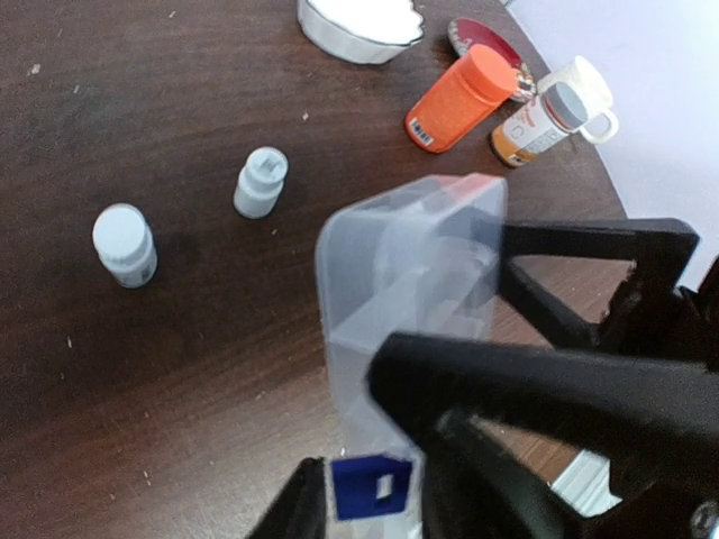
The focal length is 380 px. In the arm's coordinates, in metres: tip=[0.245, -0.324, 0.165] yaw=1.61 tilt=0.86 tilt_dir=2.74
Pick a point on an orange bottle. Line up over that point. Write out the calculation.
Orange bottle: pixel (478, 83)
Where the gripper would land: (373, 477)
Error right in the image ≈ 0.116 m
Error up in the image ≈ 0.254 m
Image right, in the arm's axes = (cos(yaw), sin(yaw)) = (cos(1.61), sin(1.61)) = (-0.039, 0.999)
Image up, in the arm's axes = (-sin(yaw), cos(yaw)) = (-0.999, -0.039)
Move = error right · image right + error up · image up = 0.116 · (-0.039, 0.999) + 0.254 · (-0.999, -0.039) = (-0.258, 0.106) m
New position = tip + move = (0.245, -0.324) + (-0.258, 0.106) = (-0.013, -0.218) m
Distance to move = √((-0.258)² + 0.106²) = 0.279 m
Lined up before the move (within 0.02 m)? 0.279 ≥ 0.02, so no
